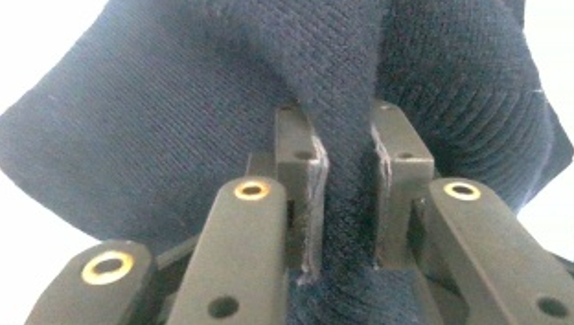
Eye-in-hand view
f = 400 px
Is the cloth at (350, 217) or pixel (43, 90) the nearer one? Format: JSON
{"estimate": "cloth at (350, 217)"}
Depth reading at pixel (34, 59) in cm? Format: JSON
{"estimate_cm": 19.1}
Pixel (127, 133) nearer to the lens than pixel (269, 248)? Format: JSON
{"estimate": false}
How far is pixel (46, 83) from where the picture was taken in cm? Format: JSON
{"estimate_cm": 14.5}
